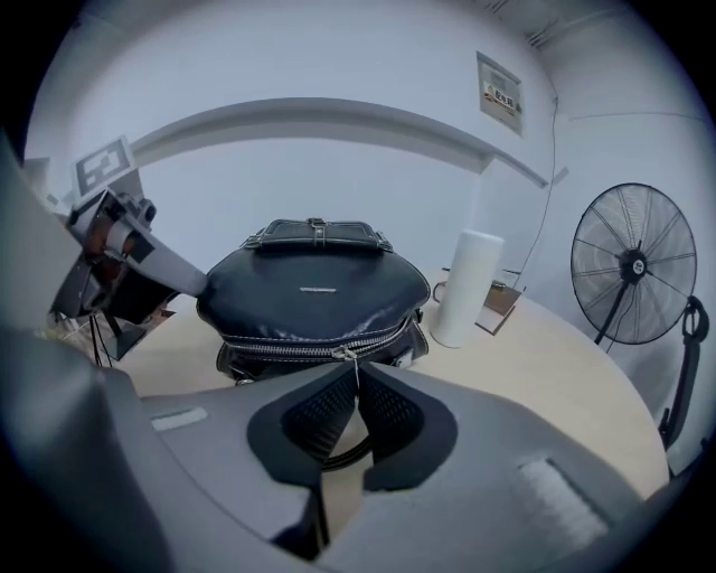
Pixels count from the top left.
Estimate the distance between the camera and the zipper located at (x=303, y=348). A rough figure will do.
13 cm, roughly.
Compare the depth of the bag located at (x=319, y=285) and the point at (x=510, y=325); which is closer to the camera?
The bag located at (x=319, y=285), it seems.
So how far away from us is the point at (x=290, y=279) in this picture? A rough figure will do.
Roughly 19 cm from the viewpoint.
